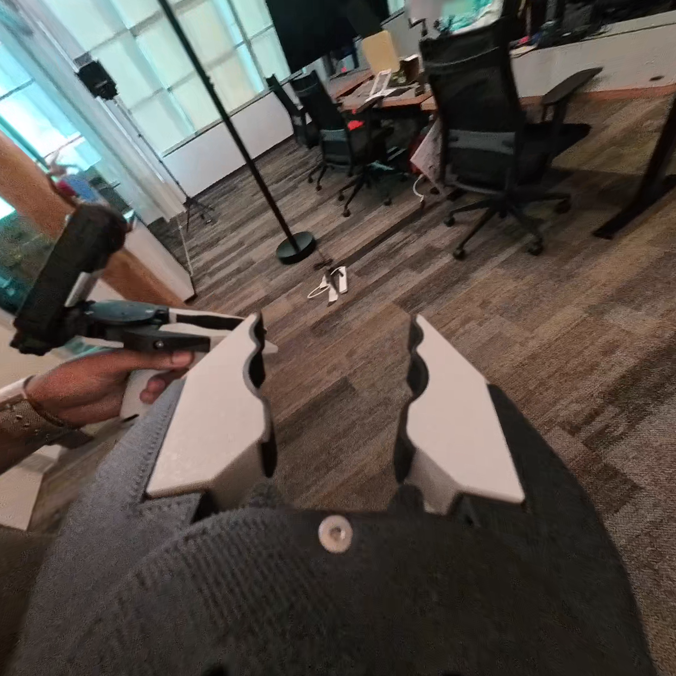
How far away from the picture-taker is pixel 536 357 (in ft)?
3.938

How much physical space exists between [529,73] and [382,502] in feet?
7.040

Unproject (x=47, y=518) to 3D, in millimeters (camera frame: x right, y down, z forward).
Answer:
(-1701, 1054, 1660)

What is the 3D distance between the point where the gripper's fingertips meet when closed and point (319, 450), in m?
1.268

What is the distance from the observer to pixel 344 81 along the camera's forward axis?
2964 mm

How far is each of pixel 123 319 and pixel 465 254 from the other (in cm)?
187.7

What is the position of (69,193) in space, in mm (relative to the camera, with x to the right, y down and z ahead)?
(-1249, -674, 1319)

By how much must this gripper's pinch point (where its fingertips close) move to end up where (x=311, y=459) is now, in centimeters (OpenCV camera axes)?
(-12.1, 56.6, 113.8)

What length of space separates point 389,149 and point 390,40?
1353 mm

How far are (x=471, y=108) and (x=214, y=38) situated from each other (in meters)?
5.468

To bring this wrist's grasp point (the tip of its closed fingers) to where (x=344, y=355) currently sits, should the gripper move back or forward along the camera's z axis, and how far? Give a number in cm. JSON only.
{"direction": "forward", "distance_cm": 145.3}

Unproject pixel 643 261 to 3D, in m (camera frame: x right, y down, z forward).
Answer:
(1.394, -0.351, 1.294)

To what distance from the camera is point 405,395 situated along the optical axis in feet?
4.318

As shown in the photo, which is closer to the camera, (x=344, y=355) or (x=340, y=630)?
(x=340, y=630)

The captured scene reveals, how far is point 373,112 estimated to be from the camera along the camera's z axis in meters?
2.256

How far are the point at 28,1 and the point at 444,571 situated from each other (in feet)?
21.651

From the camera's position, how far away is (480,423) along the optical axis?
0.075 meters

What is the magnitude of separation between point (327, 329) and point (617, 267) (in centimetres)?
147.4

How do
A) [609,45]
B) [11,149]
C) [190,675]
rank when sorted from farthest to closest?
[609,45] > [11,149] > [190,675]

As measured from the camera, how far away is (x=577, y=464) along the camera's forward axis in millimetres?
933

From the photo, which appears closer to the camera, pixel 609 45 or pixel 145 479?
pixel 145 479

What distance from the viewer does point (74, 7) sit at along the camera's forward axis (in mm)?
3719

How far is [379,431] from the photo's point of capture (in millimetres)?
1255

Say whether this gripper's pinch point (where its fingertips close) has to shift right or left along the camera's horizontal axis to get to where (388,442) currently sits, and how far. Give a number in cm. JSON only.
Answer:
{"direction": "right", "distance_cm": 21.7}

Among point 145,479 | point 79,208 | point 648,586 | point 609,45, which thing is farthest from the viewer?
point 609,45

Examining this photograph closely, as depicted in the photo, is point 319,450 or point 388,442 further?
point 319,450

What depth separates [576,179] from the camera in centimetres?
181.2
